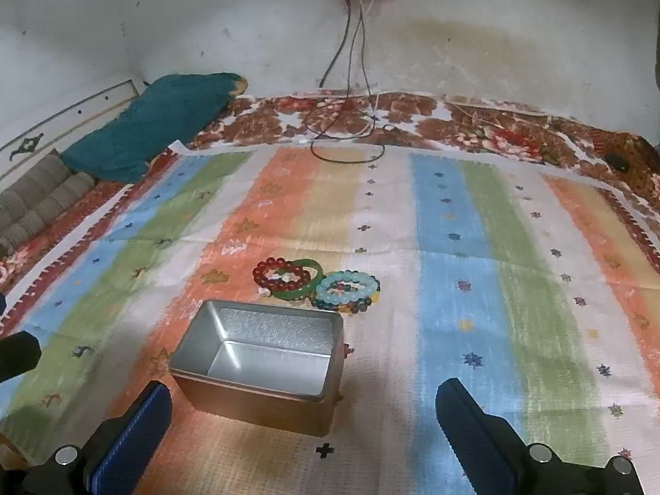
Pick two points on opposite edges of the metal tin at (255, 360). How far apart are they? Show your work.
Real size ≈ 11.0 cm
Edges: (245, 420), (266, 305)
Size in pixels = √((266 − 245)² + (420 − 305)²) = 117 px
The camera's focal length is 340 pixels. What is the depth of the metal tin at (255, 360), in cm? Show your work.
Depth = focal length × real size / size in pixels = 340 × 11.0 / 117 = 32.0 cm
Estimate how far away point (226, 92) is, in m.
0.996
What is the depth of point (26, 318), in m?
0.410
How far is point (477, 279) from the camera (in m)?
0.399
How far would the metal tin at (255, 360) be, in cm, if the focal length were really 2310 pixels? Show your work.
Depth = focal length × real size / size in pixels = 2310 × 11.0 / 117 = 217.2 cm
